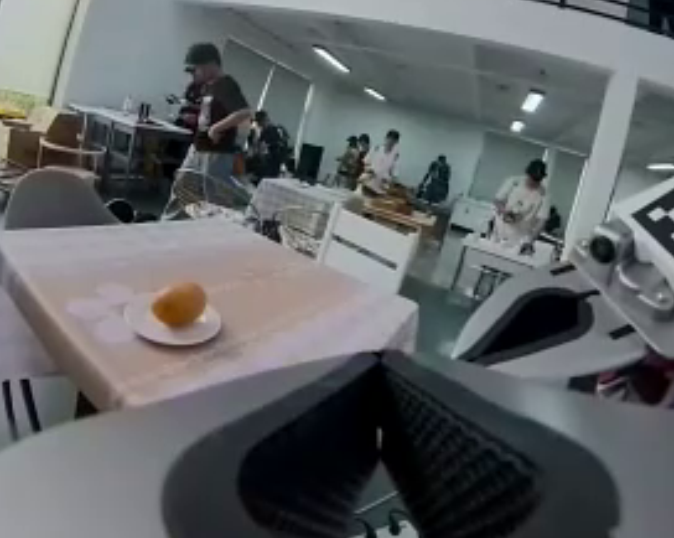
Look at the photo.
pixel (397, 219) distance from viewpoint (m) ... 3.9
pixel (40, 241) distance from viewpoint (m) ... 0.7
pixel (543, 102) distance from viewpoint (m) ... 4.2
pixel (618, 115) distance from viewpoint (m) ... 2.4
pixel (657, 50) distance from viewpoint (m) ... 2.1
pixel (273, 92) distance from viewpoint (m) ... 6.4
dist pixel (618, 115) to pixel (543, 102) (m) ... 2.1
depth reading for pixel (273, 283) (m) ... 0.9
